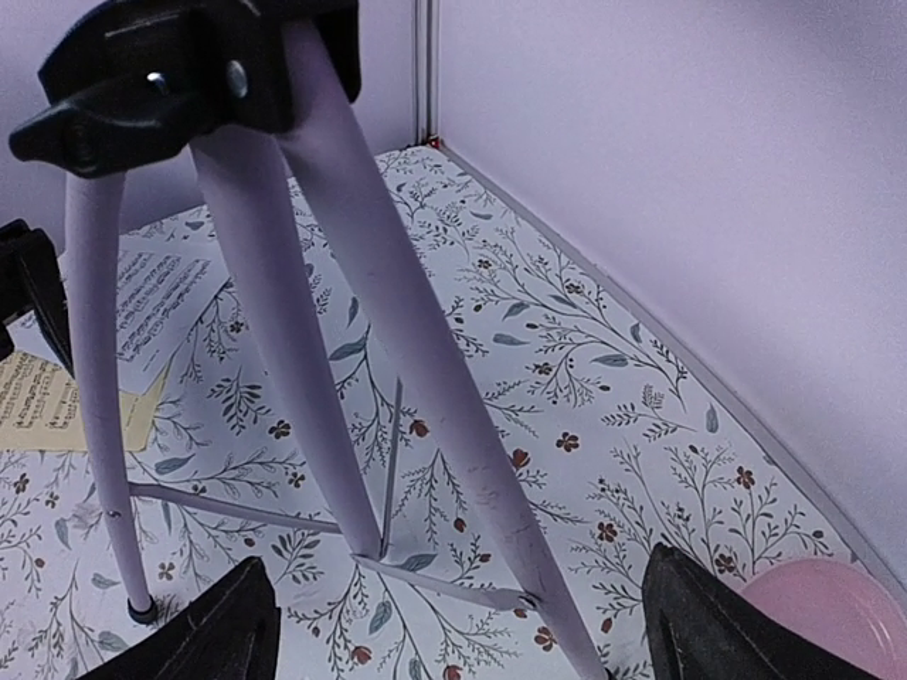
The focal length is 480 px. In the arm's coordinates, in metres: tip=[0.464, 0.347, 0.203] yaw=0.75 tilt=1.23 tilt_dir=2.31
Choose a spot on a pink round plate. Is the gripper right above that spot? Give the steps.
Pink round plate: pixel (826, 601)
Spot straight below the gripper: (449, 670)
Error right in the image ≈ 0.257 m
Error up in the image ≈ 0.003 m
Image right, in the arm's axes = (cos(yaw), sin(yaw)) = (cos(0.75), sin(0.75)) = (0.732, 0.682)
Image up, in the arm's axes = (-sin(yaw), cos(yaw)) = (-0.682, 0.732)
Move = error right × image right + error up × image up = 0.257 × (0.732, 0.682) + 0.003 × (-0.682, 0.732) = (0.186, 0.177) m
Target = tip + move = (0.464, 0.347) + (0.186, 0.177) = (0.650, 0.524) m
Length of the move = √(0.186² + 0.177²) = 0.257 m
Lined up (within 0.02 m)? 0.257 ≥ 0.02, so no
